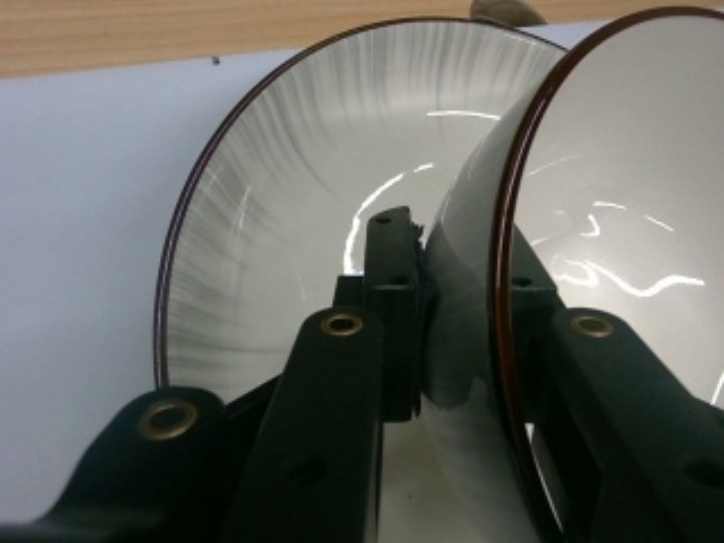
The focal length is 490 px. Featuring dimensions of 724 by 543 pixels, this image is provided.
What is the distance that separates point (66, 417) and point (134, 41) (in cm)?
12.4

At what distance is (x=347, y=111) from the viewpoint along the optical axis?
13.3 cm

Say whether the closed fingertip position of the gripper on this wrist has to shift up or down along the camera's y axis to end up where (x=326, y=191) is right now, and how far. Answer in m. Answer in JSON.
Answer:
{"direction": "up", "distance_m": 0.028}

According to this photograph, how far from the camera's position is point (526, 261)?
0.089 metres

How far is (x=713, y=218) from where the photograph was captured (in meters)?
0.146

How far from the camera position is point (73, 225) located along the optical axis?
0.399 ft

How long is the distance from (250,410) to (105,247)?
2.86 inches

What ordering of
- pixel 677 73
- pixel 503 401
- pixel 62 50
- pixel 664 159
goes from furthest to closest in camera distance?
pixel 62 50, pixel 664 159, pixel 677 73, pixel 503 401

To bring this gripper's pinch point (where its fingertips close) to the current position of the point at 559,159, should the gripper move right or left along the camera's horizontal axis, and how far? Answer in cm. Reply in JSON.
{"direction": "right", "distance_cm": 3.7}

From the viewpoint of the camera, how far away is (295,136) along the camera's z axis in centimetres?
12.3

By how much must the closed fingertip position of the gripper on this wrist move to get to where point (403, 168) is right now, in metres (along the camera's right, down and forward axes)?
(-0.007, -0.037, 0.033)

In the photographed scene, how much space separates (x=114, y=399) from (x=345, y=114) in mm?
88

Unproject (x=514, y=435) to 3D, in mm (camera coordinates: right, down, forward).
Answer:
(23, 24, 70)

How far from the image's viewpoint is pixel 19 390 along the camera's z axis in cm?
10.7

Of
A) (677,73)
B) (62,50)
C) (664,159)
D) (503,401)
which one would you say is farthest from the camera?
(62,50)

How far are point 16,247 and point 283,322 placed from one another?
6.2cm

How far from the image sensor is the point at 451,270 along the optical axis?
0.090 m

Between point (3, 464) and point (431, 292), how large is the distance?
91 mm

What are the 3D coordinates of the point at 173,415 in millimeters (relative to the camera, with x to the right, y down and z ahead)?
(-24, 18, 64)

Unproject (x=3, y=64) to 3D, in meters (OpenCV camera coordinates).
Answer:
(-0.106, -0.061, 0.153)

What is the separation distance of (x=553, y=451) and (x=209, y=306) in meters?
0.069

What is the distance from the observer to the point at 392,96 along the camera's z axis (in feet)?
0.457

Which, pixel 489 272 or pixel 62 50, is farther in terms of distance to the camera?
pixel 62 50

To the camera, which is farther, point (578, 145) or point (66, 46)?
point (66, 46)

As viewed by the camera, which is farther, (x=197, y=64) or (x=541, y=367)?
(x=197, y=64)

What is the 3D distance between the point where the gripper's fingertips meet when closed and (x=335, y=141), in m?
0.053

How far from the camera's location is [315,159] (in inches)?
5.06
